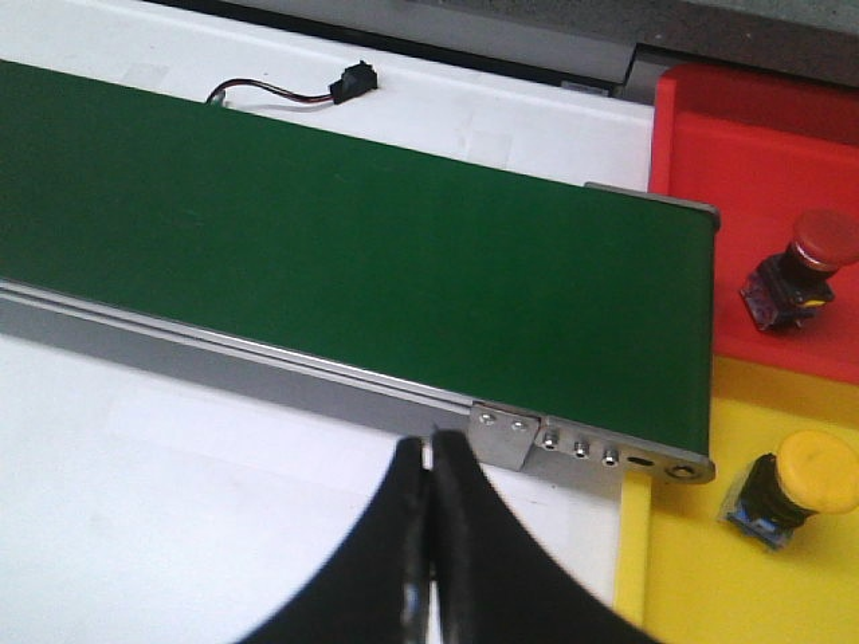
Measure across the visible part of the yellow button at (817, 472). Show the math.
Real size ≈ 3.6 cm
Edge pixels: (817, 431), (817, 511)
Apparent size = 511 - 431 = 80 px
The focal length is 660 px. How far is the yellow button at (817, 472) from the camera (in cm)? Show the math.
Distance = focal length × real size / apparent size = 660 × 3.6 / 80 = 29.7 cm
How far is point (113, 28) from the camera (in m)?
0.56
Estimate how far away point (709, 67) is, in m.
0.50
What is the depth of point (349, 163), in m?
0.39
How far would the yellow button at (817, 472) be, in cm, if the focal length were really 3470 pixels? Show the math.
Distance = focal length × real size / apparent size = 3470 × 3.6 / 80 = 156.2 cm
